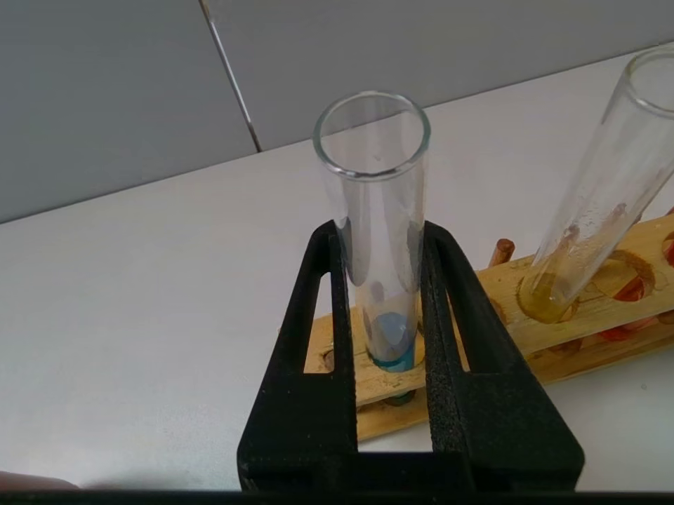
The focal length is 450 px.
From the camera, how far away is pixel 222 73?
29.0 cm

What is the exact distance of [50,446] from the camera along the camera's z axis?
10.14 inches

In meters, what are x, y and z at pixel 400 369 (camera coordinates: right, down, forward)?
(0.023, 0.042, 0.161)

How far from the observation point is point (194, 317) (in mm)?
289

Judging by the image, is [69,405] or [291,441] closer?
[291,441]

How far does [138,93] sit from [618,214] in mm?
279

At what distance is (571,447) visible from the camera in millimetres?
67

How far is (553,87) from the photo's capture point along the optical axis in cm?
34.8

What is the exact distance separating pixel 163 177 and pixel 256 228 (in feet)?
0.315

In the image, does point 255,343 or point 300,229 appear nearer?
point 255,343

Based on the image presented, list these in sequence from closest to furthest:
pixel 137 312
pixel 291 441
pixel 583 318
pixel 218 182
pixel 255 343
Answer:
pixel 291 441 → pixel 583 318 → pixel 255 343 → pixel 137 312 → pixel 218 182

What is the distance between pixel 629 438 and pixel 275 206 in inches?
9.79

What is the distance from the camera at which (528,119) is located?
33.5cm

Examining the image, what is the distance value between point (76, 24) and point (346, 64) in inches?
6.31

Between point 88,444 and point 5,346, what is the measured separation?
99mm

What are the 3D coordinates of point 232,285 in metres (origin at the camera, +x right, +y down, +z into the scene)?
(-0.068, 0.022, 0.296)

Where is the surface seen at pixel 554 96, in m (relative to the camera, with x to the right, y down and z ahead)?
(0.167, -0.120, 0.344)

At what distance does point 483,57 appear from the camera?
1.069 ft

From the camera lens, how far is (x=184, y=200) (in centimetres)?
34.0

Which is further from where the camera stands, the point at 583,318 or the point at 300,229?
the point at 300,229

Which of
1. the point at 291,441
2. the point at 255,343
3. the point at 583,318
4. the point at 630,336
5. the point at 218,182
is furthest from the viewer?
the point at 218,182

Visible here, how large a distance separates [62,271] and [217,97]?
6.52 inches

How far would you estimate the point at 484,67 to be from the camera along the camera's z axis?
1.098 ft
